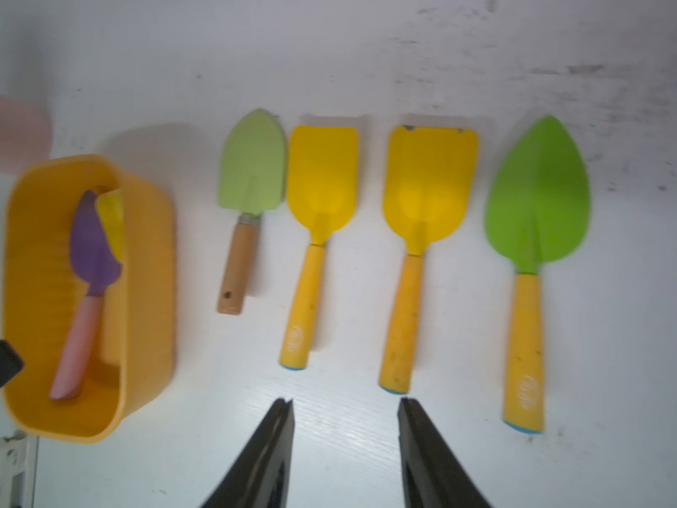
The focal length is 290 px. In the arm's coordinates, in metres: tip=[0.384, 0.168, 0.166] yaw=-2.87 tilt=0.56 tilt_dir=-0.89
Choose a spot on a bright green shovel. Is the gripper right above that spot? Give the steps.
Bright green shovel: pixel (538, 198)
Going straight down, the gripper lands at: (383, 323)
Offset right in the picture ≈ 0.121 m
Offset up in the picture ≈ 0.098 m
Picture right, in the arm's axes = (cos(yaw), sin(yaw)) = (cos(-2.87), sin(-2.87)) = (-0.963, -0.268)
Picture up, in the arm's axes = (-sin(yaw), cos(yaw)) = (0.268, -0.963)
Move = offset right * picture right + offset up * picture up = 0.121 * (-0.963, -0.268) + 0.098 * (0.268, -0.963) = (-0.090, -0.127) m
Target = tip + move = (0.384, 0.168) + (-0.090, -0.127) = (0.294, 0.041) m
Distance to move = sqrt((-0.090)^2 + (-0.127)^2) = 0.156 m
Lined up (within 0.02 m)? 0.156 >= 0.02, so no
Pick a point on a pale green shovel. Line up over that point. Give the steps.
Pale green shovel: pixel (251, 163)
Going straight down, the gripper lands at: (383, 323)
Offset right in the picture ≈ -0.130 m
Offset up in the picture ≈ 0.144 m
Picture right, in the arm's axes = (cos(yaw), sin(yaw)) = (cos(-2.87), sin(-2.87)) = (-0.963, -0.268)
Picture up, in the arm's axes = (-sin(yaw), cos(yaw)) = (0.268, -0.963)
Move = offset right * picture right + offset up * picture up = -0.130 * (-0.963, -0.268) + 0.144 * (0.268, -0.963) = (0.164, -0.104) m
Target = tip + move = (0.384, 0.168) + (0.164, -0.104) = (0.548, 0.064) m
Distance to move = sqrt(0.164^2 + (-0.104)^2) = 0.194 m
Lined up to begin with (within 0.02 m)? 0.194 >= 0.02, so no
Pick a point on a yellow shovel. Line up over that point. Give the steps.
Yellow shovel: pixel (320, 176)
Going straight down, the gripper lands at: (383, 323)
Offset right in the picture ≈ -0.056 m
Offset up in the picture ≈ 0.124 m
Picture right, in the arm's axes = (cos(yaw), sin(yaw)) = (cos(-2.87), sin(-2.87)) = (-0.963, -0.268)
Picture up, in the arm's axes = (-sin(yaw), cos(yaw)) = (0.268, -0.963)
Move = offset right * picture right + offset up * picture up = -0.056 * (-0.963, -0.268) + 0.124 * (0.268, -0.963) = (0.087, -0.104) m
Target = tip + move = (0.384, 0.168) + (0.087, -0.104) = (0.471, 0.064) m
Distance to move = sqrt(0.087^2 + (-0.104)^2) = 0.136 m
Lined up to begin with (within 0.02 m)? 0.136 >= 0.02, so no
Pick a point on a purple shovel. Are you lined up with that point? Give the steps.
Purple shovel: pixel (94, 247)
Going straight down, the gripper lands at: (383, 323)
Offset right in the picture ≈ -0.327 m
Offset up in the picture ≈ 0.068 m
Picture right, in the arm's axes = (cos(yaw), sin(yaw)) = (cos(-2.87), sin(-2.87)) = (-0.963, -0.268)
Picture up, in the arm's axes = (-sin(yaw), cos(yaw)) = (0.268, -0.963)
Move = offset right * picture right + offset up * picture up = -0.327 * (-0.963, -0.268) + 0.068 * (0.268, -0.963) = (0.333, 0.022) m
Target = tip + move = (0.384, 0.168) + (0.333, 0.022) = (0.717, 0.190) m
Distance to move = sqrt(0.333^2 + 0.022^2) = 0.334 m
Lined up (within 0.02 m)? 0.334 >= 0.02, so no
